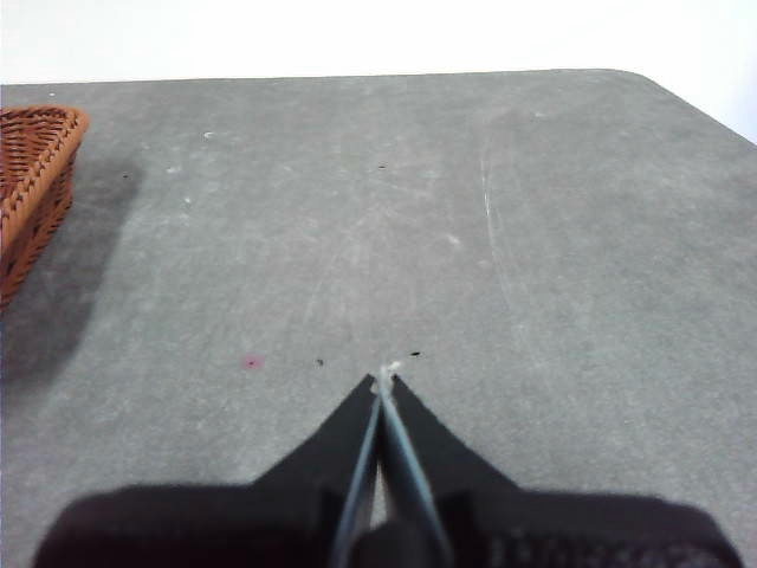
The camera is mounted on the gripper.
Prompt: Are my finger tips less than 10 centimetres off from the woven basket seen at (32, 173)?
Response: No

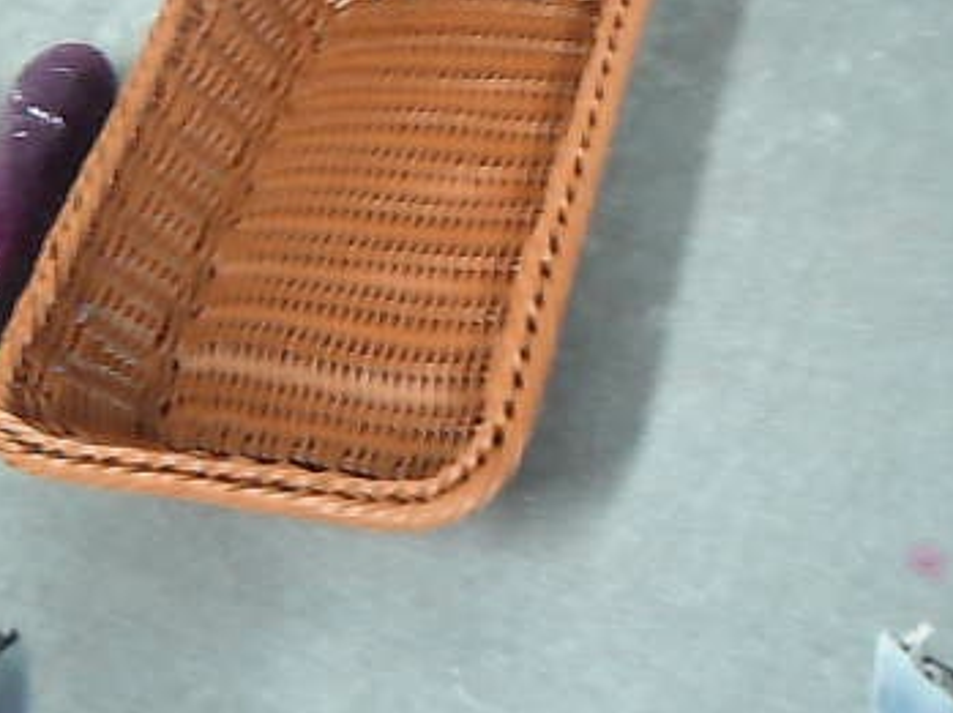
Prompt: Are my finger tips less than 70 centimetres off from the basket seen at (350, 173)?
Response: Yes

